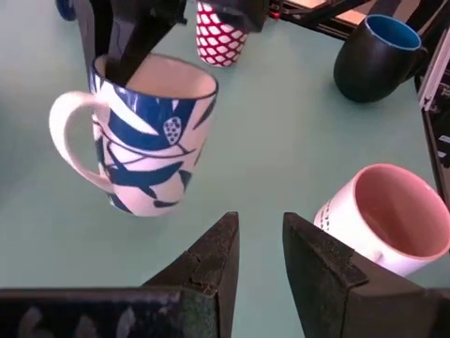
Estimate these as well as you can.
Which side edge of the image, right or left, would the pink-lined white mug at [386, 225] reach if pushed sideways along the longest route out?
Left
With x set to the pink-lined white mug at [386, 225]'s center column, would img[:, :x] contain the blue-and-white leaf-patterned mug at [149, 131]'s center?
Yes
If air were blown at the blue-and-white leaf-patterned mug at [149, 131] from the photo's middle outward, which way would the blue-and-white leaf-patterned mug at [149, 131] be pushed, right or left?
Left
